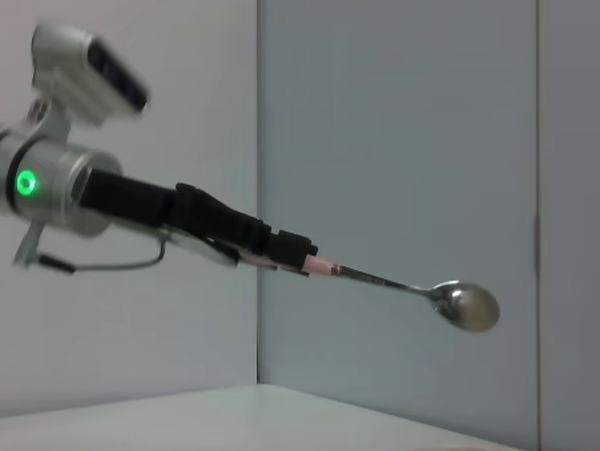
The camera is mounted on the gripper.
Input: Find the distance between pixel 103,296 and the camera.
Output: Looks like 88 cm.
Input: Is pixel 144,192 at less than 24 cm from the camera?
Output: no
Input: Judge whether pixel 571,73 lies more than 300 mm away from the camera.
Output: yes
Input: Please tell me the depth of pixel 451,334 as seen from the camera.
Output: Approximately 76 cm.
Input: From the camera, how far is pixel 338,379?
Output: 89 cm, roughly.
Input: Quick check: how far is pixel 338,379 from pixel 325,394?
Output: My estimate is 3 cm.
